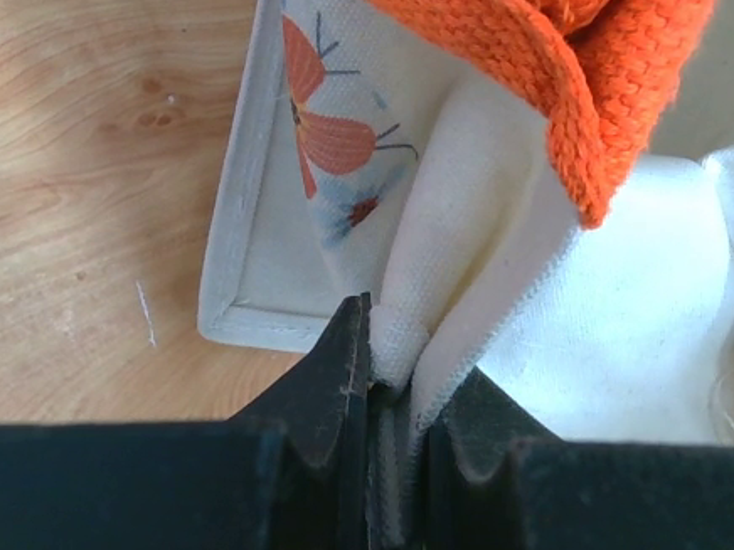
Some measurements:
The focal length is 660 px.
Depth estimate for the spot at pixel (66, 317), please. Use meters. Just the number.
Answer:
0.208
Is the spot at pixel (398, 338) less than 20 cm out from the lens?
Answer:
yes
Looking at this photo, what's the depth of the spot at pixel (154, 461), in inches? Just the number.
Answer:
1.4
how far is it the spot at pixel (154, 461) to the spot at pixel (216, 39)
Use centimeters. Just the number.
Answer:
20.0
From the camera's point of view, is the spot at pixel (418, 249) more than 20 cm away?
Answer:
no
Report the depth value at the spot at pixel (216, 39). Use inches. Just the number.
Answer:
8.3
